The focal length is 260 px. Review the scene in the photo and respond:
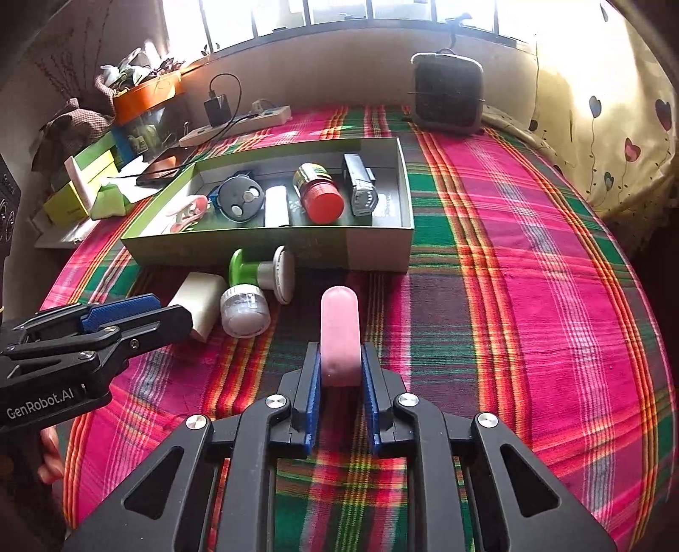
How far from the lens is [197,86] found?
0.485 metres

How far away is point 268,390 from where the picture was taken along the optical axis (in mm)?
122

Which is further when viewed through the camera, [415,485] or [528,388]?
[528,388]

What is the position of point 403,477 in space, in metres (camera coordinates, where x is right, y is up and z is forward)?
(0.029, -0.084, 0.089)

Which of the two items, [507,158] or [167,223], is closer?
[167,223]

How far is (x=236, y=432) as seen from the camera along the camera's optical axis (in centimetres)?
6.3

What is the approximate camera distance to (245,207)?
208 mm

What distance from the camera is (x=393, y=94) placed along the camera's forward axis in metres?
0.458

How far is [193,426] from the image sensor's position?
60 millimetres

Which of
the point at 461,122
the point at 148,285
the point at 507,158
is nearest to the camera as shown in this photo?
the point at 148,285

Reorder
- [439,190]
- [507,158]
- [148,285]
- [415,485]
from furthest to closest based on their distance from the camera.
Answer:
1. [507,158]
2. [439,190]
3. [148,285]
4. [415,485]

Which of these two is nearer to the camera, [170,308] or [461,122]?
[170,308]

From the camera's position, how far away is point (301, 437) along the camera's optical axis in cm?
6.5

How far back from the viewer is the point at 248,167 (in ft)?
0.863

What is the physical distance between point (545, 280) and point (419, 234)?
0.102 metres

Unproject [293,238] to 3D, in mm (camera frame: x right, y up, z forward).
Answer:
(-26, 27, 150)

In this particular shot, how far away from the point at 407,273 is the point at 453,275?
0.030m

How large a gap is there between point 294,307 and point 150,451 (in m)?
0.129

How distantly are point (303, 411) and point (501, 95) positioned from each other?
67.1 cm

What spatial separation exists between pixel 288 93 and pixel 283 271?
0.579 m

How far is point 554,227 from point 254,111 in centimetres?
54.7

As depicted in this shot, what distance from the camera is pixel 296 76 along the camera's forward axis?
461 millimetres

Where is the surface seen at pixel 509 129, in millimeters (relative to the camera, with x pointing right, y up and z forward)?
(323, 292, 345)
